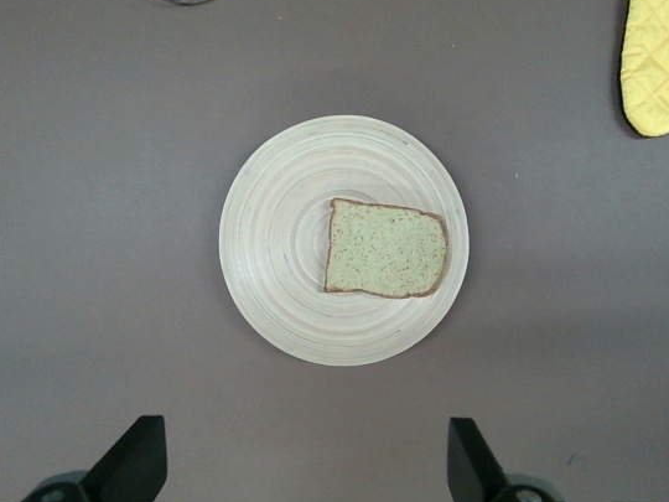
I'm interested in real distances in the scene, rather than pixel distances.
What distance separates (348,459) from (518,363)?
25.7 centimetres

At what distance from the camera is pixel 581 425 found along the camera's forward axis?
618mm

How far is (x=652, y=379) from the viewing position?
0.611 metres

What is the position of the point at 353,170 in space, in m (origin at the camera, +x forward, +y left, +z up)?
(0.597, -0.024, 0.099)

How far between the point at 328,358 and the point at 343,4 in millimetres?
444

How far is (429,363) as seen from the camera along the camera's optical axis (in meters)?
0.625

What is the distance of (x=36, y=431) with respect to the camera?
647 millimetres

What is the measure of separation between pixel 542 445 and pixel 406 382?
0.647 feet

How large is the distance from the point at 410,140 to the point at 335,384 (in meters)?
0.326

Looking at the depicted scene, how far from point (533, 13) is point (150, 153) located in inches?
20.16

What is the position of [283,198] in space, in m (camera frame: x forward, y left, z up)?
(0.603, 0.064, 0.065)

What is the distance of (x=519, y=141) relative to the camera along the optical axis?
23.80 inches

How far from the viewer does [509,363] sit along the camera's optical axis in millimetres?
619

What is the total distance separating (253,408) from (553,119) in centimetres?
53.6

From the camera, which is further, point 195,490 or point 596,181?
point 195,490

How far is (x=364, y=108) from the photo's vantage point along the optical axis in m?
0.613

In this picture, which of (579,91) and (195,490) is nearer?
(579,91)

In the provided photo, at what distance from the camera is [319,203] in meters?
0.611

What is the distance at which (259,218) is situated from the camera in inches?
23.69

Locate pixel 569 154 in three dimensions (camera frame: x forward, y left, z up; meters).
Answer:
(0.602, -0.295, 0.121)
